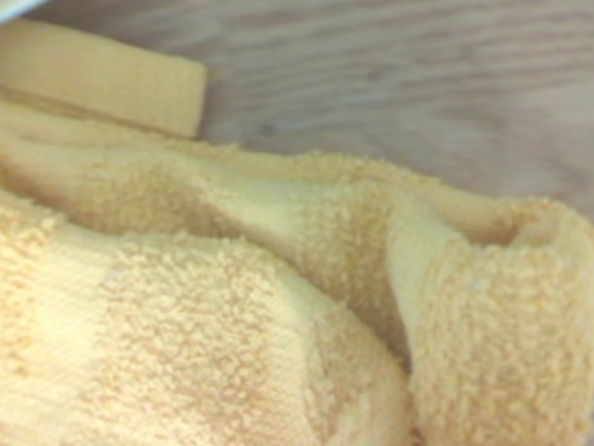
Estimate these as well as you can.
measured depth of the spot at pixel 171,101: 15.9 centimeters
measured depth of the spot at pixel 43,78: 15.9 centimeters
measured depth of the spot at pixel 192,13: 17.0 centimeters
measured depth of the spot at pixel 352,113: 16.5 centimeters
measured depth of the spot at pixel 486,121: 16.0 centimeters
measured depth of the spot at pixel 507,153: 15.9 centimeters
